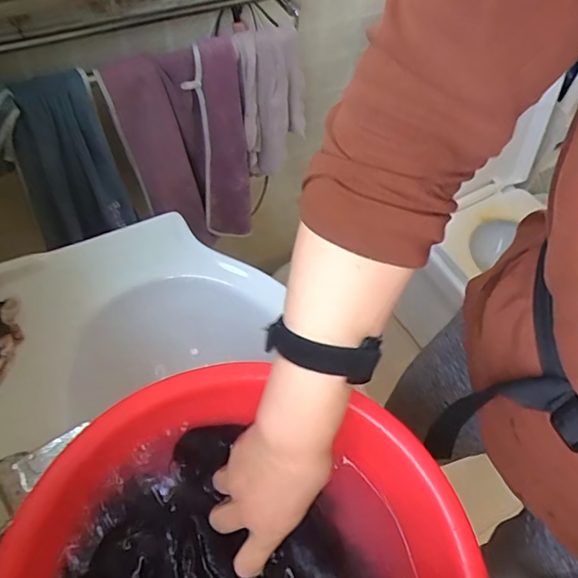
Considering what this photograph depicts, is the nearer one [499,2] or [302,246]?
[499,2]

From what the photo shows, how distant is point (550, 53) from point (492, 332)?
225 mm

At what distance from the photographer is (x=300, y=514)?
0.365 metres

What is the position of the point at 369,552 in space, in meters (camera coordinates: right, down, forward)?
(0.069, 0.227, 0.412)

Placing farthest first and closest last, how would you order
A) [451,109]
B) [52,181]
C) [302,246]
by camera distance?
1. [52,181]
2. [302,246]
3. [451,109]

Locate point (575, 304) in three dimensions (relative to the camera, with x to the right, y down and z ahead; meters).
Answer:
(0.163, 0.009, 0.271)

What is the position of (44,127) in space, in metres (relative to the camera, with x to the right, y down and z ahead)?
(-0.334, -0.220, 0.655)

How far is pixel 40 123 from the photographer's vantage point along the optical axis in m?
0.647

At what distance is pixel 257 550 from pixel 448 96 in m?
0.344

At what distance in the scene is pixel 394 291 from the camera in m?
0.306

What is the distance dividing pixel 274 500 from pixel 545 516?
9.01 inches

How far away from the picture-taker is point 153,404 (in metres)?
0.406

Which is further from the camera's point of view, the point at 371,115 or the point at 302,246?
the point at 302,246

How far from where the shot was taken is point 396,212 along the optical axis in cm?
26.5

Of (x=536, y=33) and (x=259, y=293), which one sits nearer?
(x=536, y=33)

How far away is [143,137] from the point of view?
755 mm

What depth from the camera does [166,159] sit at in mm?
806

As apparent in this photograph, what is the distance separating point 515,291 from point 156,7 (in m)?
0.597

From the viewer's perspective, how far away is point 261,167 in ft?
2.981

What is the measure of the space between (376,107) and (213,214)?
0.696 meters

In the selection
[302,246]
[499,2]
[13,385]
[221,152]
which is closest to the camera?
[499,2]

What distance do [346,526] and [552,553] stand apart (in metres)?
0.243

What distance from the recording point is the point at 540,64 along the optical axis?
8.71 inches
